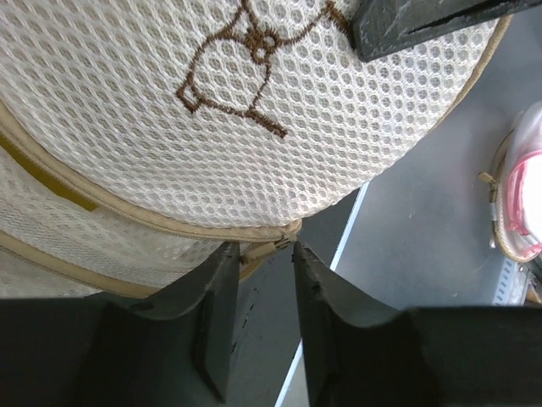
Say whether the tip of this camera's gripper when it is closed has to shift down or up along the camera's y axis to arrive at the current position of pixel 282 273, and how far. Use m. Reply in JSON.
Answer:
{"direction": "down", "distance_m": 0.031}

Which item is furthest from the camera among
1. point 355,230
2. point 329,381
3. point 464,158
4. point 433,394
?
point 464,158

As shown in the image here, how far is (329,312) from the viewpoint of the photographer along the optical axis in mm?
74

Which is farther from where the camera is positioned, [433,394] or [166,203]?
[166,203]

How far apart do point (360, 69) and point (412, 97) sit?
0.074 feet

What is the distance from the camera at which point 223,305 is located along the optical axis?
0.09 m

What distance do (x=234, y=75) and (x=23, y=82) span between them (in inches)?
2.36

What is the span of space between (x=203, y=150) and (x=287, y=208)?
0.132 feet

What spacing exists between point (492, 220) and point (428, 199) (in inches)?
5.91

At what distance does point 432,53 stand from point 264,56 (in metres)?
0.05

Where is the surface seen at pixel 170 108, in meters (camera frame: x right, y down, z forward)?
(-0.031, -0.030, 0.100)

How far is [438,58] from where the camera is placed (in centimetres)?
10.3

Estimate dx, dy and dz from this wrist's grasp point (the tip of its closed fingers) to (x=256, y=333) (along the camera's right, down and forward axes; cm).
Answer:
(-1.0, 7.3, 9.1)

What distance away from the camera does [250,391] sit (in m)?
0.24

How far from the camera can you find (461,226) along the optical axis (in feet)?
1.34

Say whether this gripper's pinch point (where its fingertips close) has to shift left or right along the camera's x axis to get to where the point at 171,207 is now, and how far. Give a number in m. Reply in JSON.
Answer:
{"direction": "left", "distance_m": 0.036}

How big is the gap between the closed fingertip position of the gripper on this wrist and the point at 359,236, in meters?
0.17

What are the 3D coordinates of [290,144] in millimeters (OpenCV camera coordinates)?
(6, -21, 113)

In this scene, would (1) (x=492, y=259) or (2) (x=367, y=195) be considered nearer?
(2) (x=367, y=195)

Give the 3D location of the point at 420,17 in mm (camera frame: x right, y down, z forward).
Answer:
(41, -52, 90)

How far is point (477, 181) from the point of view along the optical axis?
426 millimetres

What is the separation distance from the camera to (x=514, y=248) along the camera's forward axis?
451 mm

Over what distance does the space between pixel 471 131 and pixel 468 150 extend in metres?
0.03

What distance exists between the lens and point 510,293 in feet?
1.67

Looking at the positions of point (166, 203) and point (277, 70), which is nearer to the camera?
point (277, 70)

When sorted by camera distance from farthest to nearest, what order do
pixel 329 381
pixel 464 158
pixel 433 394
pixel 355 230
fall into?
pixel 464 158, pixel 355 230, pixel 329 381, pixel 433 394

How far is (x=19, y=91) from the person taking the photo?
94 mm
